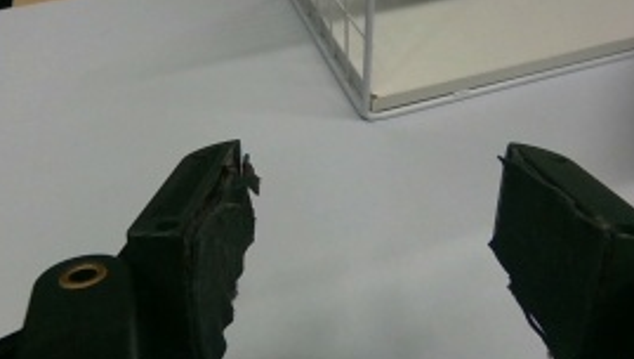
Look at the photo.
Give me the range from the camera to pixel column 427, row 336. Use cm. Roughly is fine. 19 centimeters
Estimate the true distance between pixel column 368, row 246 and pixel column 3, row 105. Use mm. 226 millimeters
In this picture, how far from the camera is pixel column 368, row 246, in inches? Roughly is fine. 8 inches
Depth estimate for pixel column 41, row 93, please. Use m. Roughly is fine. 0.30 meters
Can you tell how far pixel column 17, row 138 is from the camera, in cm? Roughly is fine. 27 centimeters
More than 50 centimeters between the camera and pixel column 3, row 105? nope
